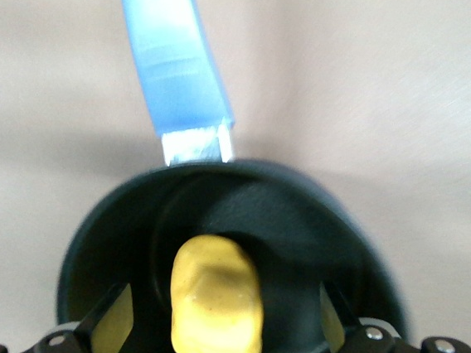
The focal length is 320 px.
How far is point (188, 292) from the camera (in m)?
0.180
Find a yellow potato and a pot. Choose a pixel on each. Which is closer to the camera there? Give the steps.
Yellow potato: at (217, 302), depth ≈ 17.7 cm
Pot: at (313, 219), depth ≈ 21.2 cm
Compare the depths: 17.7 < 21.2
Closer: yellow potato
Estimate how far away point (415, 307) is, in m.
0.204
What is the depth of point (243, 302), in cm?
18.0
